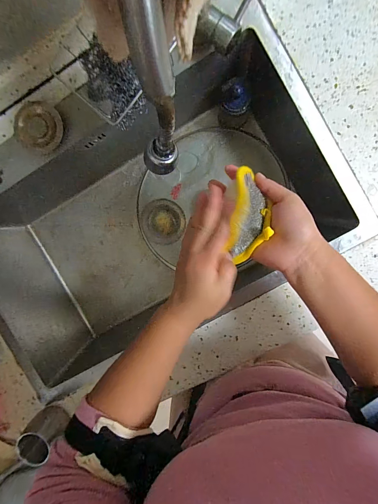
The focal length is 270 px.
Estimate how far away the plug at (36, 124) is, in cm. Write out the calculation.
Endpoints: (44, 101), (44, 154)
Actual span ≈ 9.0 cm
Span in pixels = 154 - 101 = 53 px
Depth = focal length × actual span / span in pixels = 270 × 9.0 / 53 = 45.8 cm
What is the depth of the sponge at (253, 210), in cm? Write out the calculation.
Endpoints: (247, 166), (239, 265)
Actual span ≈ 11.4 cm
Span in pixels = √((247 - 239)² + (265 - 166)²) = 99 px
Depth = focal length × actual span / span in pixels = 270 × 11.4 / 99 = 31.1 cm
